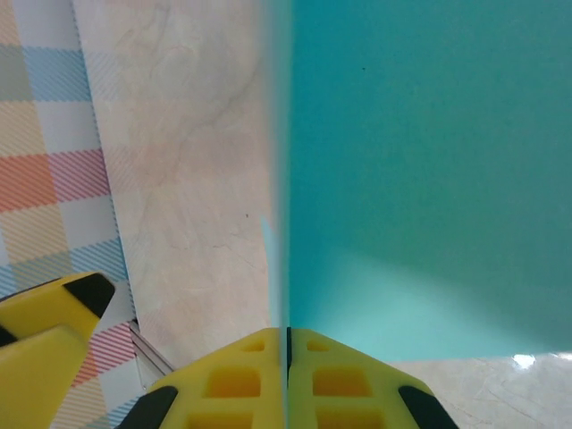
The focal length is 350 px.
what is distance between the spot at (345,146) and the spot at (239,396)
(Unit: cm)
Looks like 15.6 cm.
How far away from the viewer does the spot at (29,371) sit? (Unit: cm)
That's 11.9 cm.
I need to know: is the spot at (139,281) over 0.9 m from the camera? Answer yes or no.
no
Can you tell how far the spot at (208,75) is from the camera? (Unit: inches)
The depth is 12.1 in.
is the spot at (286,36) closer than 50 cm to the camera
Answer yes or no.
yes
